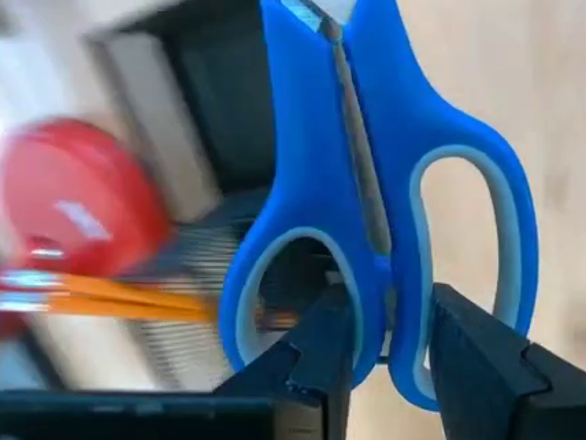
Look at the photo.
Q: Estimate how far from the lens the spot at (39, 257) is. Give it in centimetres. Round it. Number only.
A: 31
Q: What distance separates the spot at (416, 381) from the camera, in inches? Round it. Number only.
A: 4
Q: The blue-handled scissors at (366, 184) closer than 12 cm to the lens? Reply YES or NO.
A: YES
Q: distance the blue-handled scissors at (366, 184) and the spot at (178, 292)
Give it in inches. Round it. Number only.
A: 5
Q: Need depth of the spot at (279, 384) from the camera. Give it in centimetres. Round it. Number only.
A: 6
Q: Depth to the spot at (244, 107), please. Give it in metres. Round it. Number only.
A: 0.25
